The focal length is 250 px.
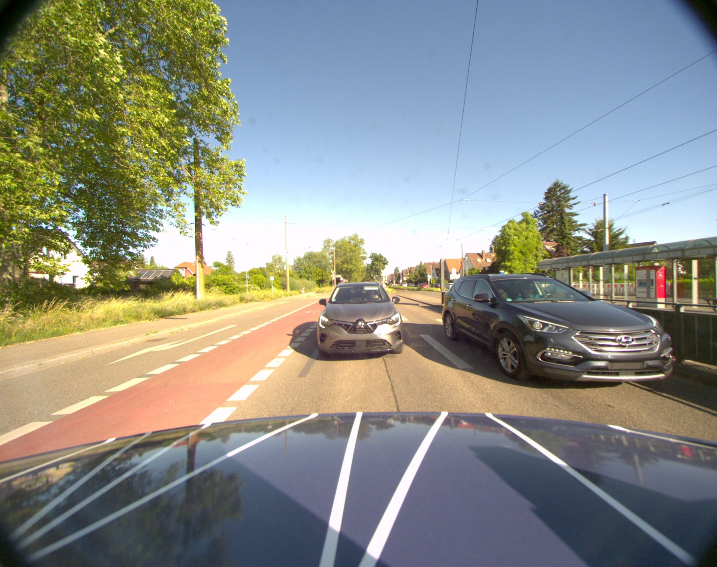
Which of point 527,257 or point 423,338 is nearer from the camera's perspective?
point 423,338

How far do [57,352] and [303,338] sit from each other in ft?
20.1

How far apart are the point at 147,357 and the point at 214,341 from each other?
1791 mm

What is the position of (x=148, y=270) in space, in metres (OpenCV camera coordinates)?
(-27.45, -2.03, 32.71)

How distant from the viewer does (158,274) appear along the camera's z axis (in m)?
31.9

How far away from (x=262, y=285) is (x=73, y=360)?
29.5 meters

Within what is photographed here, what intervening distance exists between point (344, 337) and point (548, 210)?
86.4m

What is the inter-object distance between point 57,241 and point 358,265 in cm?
7047

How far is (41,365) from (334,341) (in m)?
6.57

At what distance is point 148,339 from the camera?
805 cm

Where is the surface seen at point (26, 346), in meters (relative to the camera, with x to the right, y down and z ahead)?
(-8.98, 1.62, 6.79)

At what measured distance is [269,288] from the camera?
3543 centimetres

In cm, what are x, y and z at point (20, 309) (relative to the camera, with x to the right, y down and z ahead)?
(-1245, 83, 923)

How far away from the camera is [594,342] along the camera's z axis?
309cm

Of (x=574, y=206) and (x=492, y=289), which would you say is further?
(x=574, y=206)

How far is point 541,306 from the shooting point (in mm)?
5184

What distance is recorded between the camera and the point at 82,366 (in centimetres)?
571

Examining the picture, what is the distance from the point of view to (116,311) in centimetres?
1026

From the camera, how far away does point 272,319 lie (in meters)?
12.4

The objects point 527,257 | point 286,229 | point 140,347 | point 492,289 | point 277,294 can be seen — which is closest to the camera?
point 492,289

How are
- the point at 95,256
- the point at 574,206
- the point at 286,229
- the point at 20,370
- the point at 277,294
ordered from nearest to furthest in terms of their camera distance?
the point at 20,370 → the point at 95,256 → the point at 277,294 → the point at 286,229 → the point at 574,206

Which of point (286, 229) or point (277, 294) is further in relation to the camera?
point (286, 229)

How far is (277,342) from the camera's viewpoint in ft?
24.5
